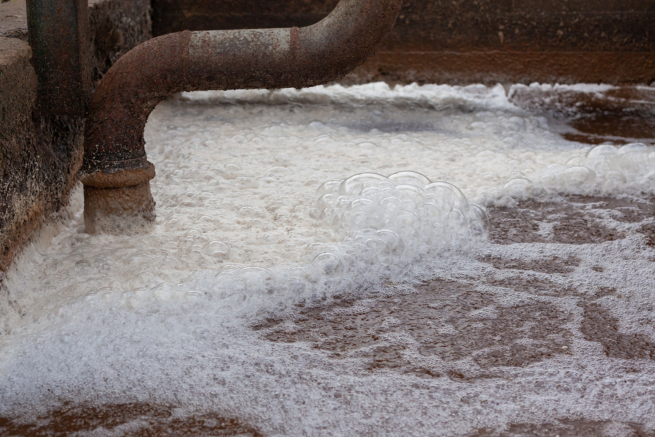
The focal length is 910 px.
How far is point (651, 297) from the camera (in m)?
2.171
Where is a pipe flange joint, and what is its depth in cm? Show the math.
Pixel: (116, 173)
Opposite edges: (77, 176), (154, 170)
Size in pixels = √((154 − 77)² + (176 − 170)²) = 77 px
Actual size ≈ 19.0 cm
Depth = focal length × actual size ÷ size in pixels = 910 × 19.0 ÷ 77 = 224.5 cm
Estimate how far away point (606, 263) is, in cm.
231.6
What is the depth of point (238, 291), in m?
2.128
